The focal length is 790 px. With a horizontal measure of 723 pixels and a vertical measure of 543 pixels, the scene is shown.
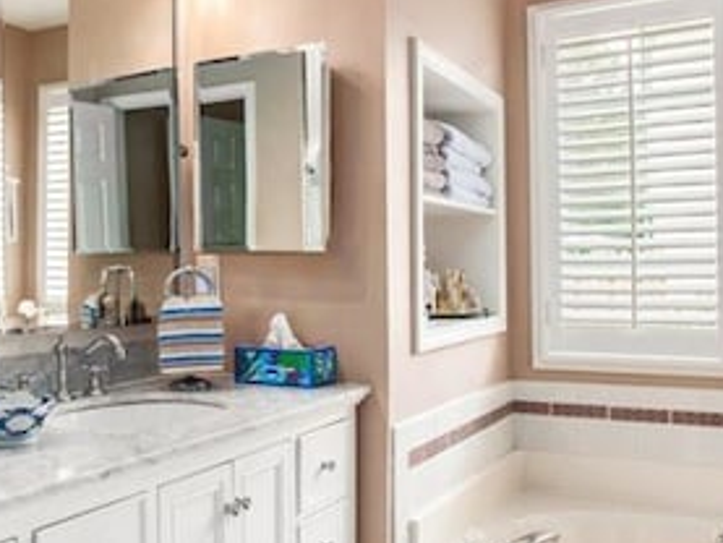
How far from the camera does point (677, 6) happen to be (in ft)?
9.60

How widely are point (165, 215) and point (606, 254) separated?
163cm

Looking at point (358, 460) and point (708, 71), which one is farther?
point (708, 71)

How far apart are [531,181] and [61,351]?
6.18 ft

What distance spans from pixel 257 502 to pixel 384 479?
506 mm

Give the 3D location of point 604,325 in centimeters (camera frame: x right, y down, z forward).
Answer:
(89, 20, 300)

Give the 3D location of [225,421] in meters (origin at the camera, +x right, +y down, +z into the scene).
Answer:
(-0.30, 0.33, 1.69)

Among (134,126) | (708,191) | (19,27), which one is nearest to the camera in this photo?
(19,27)

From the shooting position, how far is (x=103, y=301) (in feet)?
7.15

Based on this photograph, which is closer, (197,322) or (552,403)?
(197,322)

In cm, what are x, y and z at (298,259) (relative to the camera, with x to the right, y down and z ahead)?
(-19, -3, 231)

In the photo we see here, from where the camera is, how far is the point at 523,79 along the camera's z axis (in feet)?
10.3

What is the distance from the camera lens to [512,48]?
10.3 feet

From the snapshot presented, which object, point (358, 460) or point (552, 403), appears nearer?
point (358, 460)

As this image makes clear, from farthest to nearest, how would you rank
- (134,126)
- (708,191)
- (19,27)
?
(708,191)
(134,126)
(19,27)

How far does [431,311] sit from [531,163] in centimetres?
77

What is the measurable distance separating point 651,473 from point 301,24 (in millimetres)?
1982

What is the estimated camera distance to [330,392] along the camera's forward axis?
207 centimetres

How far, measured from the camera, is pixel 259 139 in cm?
223

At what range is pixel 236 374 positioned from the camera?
2258mm

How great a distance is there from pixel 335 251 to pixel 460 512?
38.5 inches

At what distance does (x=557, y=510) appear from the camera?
284 cm

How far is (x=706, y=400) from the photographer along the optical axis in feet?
9.39
